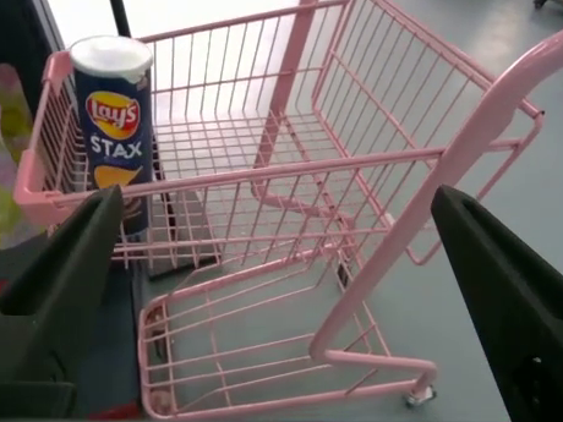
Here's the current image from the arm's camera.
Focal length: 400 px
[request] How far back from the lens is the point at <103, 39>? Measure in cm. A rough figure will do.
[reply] 33 centimeters.
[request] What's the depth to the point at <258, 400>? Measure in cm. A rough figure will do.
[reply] 86 centimeters.
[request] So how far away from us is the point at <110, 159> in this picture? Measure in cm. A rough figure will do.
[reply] 37 centimeters.
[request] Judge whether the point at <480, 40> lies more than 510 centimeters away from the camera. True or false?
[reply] False.
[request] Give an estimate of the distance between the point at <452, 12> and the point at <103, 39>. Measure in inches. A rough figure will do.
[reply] 115 inches.
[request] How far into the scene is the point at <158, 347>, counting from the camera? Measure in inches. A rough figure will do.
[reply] 34 inches.
